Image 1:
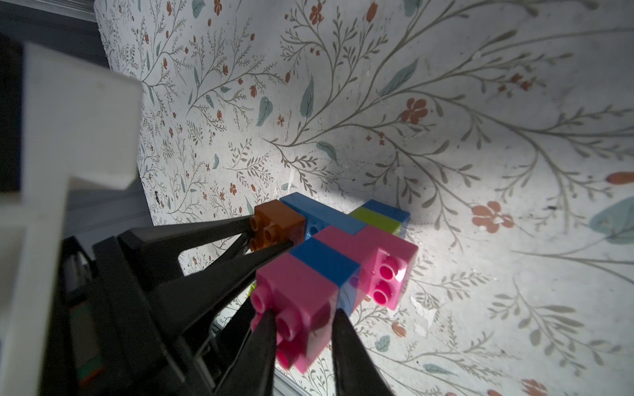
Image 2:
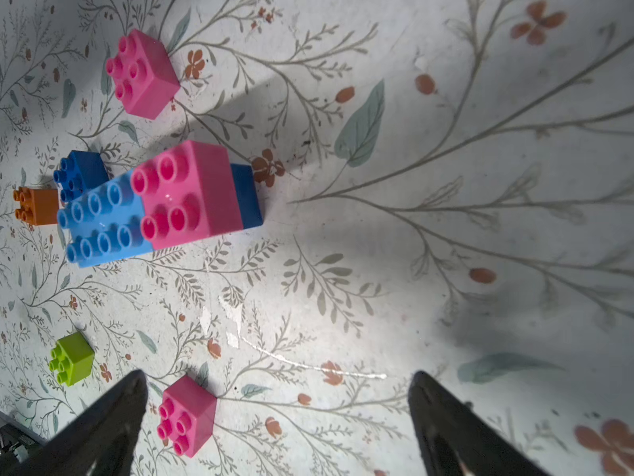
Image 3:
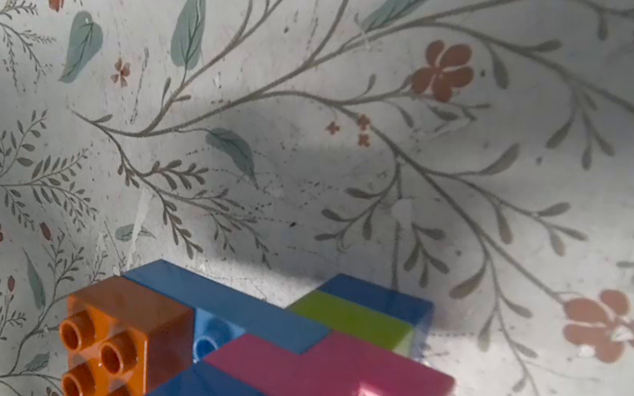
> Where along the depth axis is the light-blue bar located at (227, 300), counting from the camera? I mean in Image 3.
150 millimetres
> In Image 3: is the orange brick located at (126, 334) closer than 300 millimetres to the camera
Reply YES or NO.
YES
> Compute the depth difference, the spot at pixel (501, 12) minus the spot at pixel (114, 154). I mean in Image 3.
-65 millimetres
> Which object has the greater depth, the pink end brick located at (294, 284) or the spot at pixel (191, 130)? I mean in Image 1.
The spot at pixel (191, 130)
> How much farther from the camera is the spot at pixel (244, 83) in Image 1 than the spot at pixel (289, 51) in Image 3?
61 millimetres
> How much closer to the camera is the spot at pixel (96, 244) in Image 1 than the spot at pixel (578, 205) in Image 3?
56 millimetres
